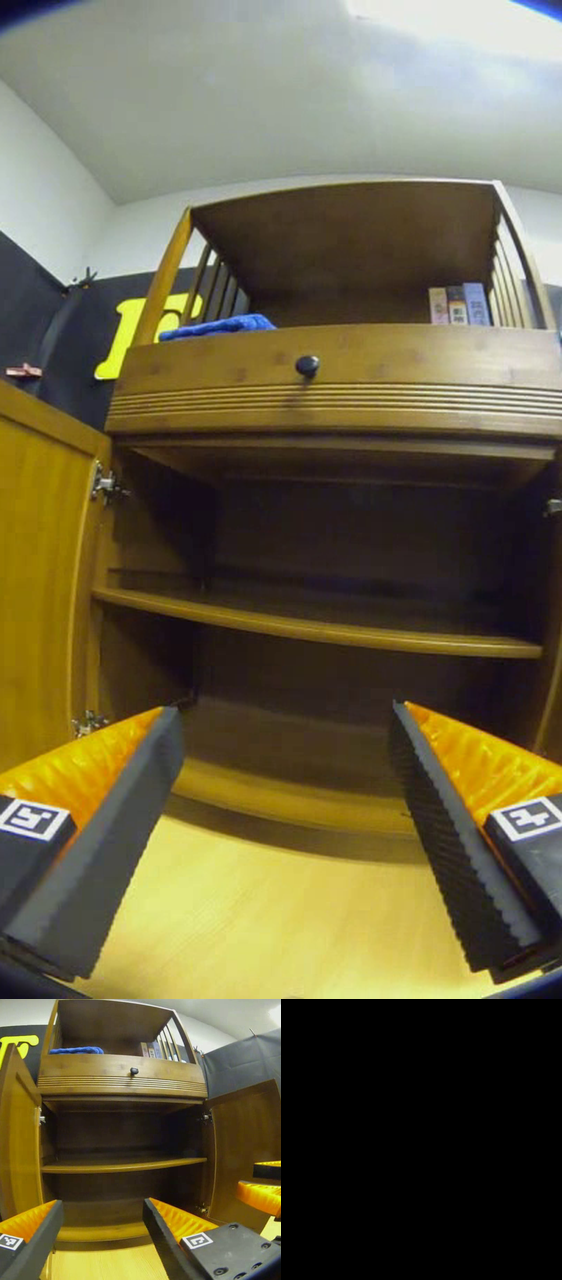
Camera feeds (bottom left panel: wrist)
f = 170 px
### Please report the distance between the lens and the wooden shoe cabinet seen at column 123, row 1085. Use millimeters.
459

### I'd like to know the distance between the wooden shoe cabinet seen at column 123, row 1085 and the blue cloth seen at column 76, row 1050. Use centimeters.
22.4

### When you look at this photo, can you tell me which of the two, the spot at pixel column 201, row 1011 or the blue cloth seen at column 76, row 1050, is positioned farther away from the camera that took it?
spot at pixel column 201, row 1011

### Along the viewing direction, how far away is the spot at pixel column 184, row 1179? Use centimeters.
71.0

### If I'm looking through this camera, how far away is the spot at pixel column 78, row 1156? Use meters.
0.732

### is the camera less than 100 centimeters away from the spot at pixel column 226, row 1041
No.

